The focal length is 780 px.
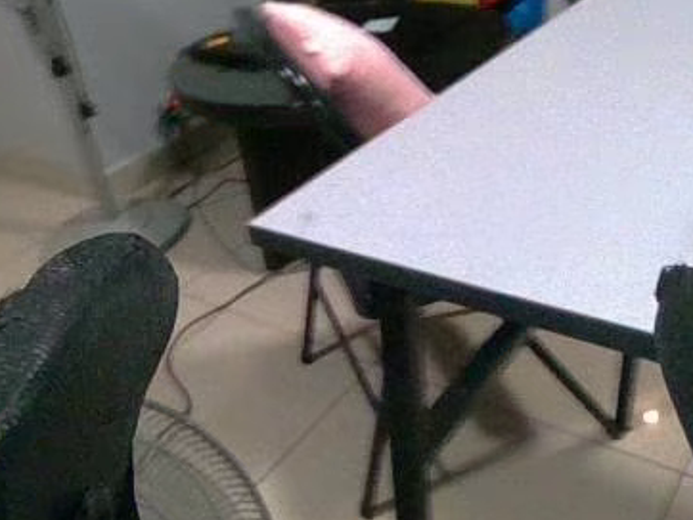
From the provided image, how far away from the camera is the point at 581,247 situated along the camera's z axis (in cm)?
43.1

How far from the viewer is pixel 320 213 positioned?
0.509m

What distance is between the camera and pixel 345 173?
554 millimetres

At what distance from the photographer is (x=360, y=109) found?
88.7 centimetres

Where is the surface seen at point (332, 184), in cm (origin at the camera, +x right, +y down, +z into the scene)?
(-1.0, -5.3, 54.2)

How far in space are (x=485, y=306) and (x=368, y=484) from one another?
684 mm

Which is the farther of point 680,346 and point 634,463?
point 634,463

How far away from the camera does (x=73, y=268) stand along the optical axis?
8.4cm

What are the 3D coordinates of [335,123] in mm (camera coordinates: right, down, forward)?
(-12, -153, 865)

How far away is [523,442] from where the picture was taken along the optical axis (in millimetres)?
1109

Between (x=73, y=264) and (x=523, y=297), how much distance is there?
336 millimetres

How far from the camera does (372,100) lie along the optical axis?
0.887 meters

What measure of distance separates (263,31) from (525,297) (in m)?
0.664

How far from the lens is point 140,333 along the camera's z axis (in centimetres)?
8.9

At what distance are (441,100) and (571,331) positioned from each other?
311mm

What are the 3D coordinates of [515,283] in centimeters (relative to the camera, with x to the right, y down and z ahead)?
(8.9, 1.2, 41.0)

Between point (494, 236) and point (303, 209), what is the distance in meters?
0.132

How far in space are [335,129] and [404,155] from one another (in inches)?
12.02

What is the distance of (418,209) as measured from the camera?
496 millimetres
